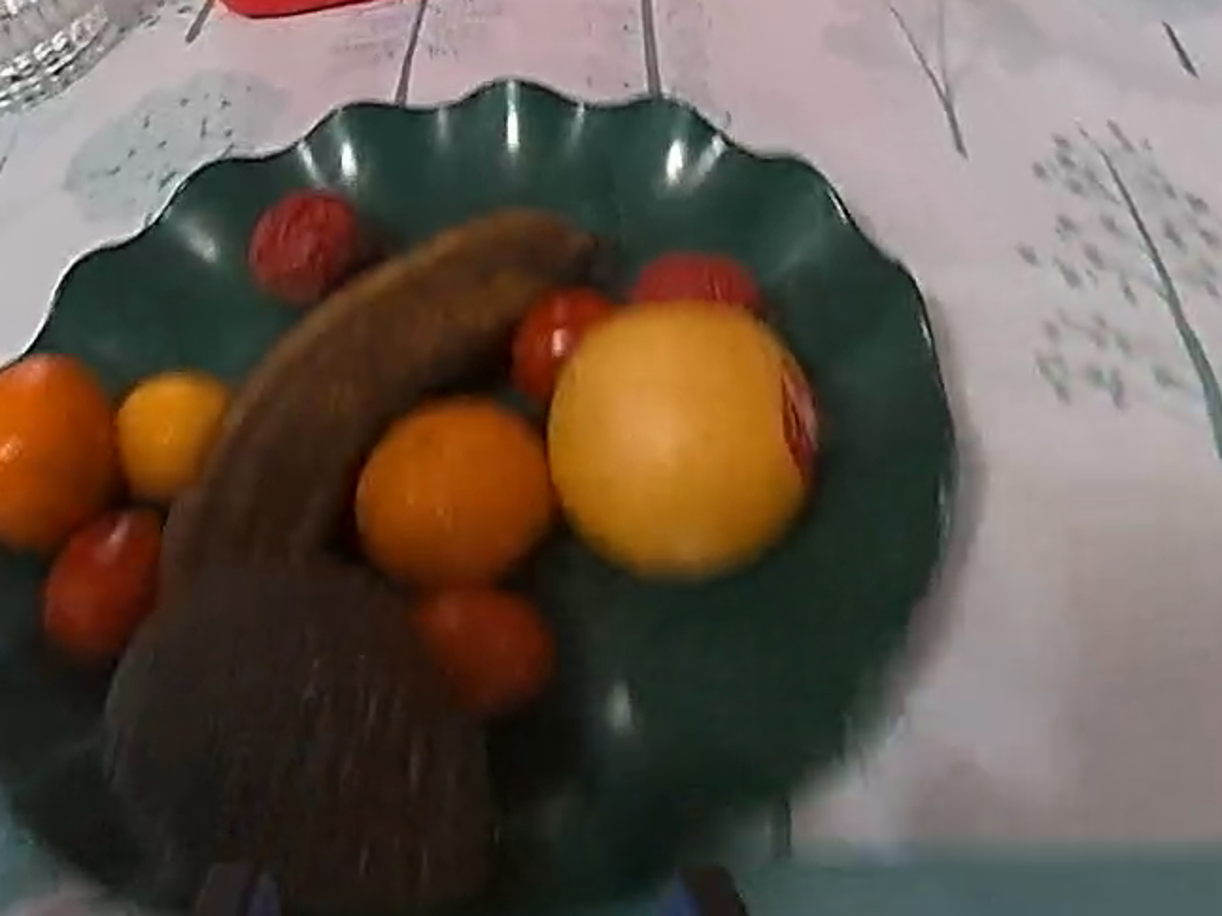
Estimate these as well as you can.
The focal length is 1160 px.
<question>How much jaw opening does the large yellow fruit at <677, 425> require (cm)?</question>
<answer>5.2 centimetres</answer>
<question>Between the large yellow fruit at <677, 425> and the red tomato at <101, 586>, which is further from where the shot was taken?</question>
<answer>the red tomato</answer>
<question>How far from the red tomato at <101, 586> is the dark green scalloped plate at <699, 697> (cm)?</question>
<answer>13.0 centimetres</answer>
